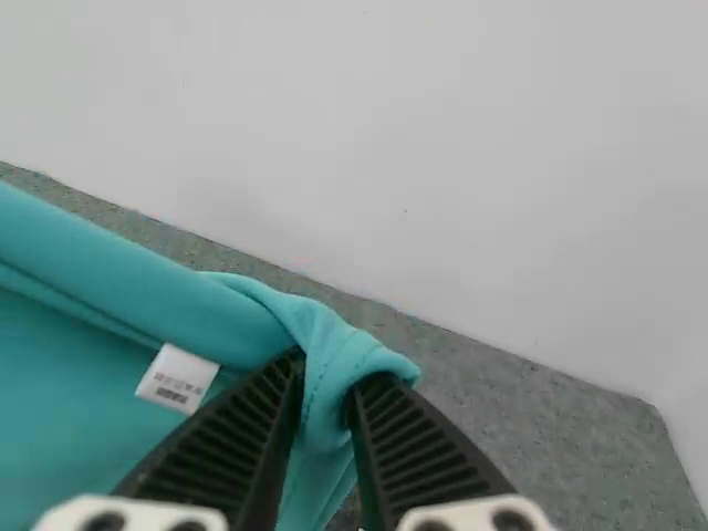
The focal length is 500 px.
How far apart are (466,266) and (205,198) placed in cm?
31.8

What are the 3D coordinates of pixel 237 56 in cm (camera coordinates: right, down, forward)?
(-12.4, -20.5, 49.0)

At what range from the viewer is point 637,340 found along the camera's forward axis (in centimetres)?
63.1

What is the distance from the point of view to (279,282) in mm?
546

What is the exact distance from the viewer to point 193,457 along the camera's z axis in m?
0.09

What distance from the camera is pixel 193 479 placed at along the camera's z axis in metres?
0.08

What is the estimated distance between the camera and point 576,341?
64.2cm

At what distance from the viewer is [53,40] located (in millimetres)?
498

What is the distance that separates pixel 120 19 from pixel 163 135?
4.56 inches

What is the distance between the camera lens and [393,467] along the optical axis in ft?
0.29

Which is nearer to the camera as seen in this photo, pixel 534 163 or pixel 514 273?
pixel 534 163

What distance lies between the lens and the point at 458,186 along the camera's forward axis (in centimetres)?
54.3

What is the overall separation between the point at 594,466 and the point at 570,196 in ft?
0.91

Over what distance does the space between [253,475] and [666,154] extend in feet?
1.79

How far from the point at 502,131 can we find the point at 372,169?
140mm

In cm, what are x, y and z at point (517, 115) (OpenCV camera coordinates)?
(15.1, -14.9, 49.5)

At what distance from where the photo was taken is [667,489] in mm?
502

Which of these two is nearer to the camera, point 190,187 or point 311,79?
point 311,79

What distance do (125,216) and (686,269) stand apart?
2.078 feet

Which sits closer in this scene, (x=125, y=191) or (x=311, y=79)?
(x=311, y=79)

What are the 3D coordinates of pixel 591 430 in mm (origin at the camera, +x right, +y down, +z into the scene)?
(242, 176, 534)
